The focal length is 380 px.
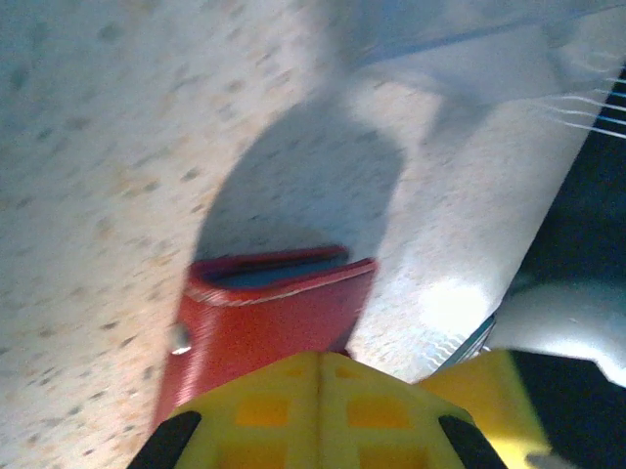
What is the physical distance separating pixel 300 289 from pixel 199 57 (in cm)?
6.2

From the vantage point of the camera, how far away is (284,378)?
0.08m

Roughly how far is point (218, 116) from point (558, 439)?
0.10 metres

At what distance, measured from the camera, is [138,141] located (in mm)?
70

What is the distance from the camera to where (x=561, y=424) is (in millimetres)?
85

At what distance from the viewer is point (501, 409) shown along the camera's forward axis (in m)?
0.09

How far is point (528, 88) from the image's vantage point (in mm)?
235

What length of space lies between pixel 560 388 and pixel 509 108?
0.18 m

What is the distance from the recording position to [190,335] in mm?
88

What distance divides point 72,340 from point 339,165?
0.08 meters

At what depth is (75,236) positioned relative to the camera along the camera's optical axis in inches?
2.70

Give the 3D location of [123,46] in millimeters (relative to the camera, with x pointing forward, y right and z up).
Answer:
(61, -31, 30)

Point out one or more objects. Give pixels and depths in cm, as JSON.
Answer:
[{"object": "dark bluish strip", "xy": [279, 266], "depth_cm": 11.2}]

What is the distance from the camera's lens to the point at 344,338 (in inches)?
5.58

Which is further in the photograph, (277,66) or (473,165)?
(473,165)

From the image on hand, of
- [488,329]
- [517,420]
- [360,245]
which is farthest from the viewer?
[488,329]

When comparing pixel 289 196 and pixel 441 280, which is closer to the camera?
pixel 289 196

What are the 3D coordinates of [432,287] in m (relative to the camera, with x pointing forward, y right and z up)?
(0.272, 0.086, -0.038)
